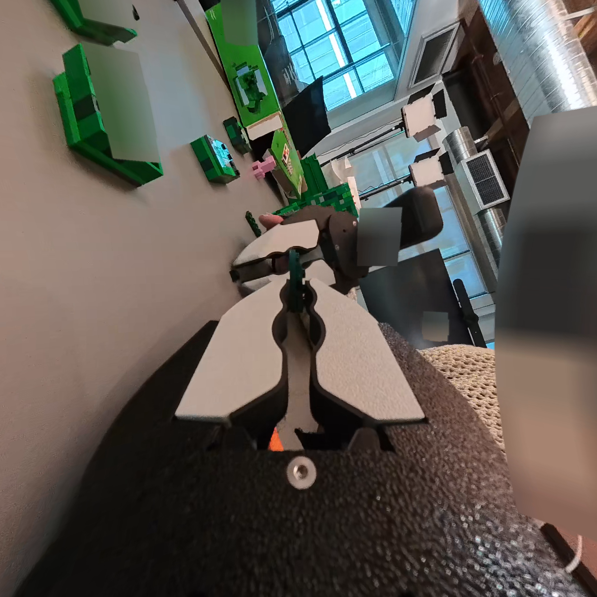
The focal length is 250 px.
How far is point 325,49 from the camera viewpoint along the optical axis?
436.8 cm

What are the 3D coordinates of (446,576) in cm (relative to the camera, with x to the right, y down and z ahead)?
(2.3, 4.2, 3.8)

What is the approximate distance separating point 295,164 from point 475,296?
443.5 centimetres

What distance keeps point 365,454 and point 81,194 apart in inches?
5.07

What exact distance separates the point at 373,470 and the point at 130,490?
0.160 feet

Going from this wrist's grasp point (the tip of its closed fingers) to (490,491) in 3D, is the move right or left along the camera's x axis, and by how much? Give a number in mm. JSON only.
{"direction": "right", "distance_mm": 39}

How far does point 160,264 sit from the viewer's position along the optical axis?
12.5 centimetres

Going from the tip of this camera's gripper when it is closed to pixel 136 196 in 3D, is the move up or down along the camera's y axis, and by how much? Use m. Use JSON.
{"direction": "up", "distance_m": 0.042}

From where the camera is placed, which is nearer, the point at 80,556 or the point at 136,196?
the point at 80,556

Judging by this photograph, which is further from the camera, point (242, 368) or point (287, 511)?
point (242, 368)

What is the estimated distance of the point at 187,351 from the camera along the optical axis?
0.268ft

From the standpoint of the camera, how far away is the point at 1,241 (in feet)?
0.222

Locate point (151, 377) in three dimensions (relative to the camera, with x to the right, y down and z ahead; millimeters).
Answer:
(-43, 23, 73)

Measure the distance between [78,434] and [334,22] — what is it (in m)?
6.430

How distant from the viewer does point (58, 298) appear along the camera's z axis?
0.076m

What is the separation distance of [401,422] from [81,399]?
9.0 cm

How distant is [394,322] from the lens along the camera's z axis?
2941 mm

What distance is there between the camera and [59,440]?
0.214ft

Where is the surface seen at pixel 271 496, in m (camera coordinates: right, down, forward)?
(-0.005, 0.037, 0.046)

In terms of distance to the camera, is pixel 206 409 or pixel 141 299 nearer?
pixel 206 409

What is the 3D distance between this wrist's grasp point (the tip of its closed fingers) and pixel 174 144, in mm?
144

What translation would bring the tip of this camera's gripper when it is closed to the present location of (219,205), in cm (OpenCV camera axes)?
(-7.3, -7.6, 8.6)

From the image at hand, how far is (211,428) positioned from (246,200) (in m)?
0.312

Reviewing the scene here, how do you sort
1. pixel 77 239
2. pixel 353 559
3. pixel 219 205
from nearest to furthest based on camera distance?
pixel 353 559 → pixel 77 239 → pixel 219 205

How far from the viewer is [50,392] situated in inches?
2.63

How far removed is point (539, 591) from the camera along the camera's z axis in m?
0.037

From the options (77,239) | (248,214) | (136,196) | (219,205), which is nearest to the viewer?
(77,239)
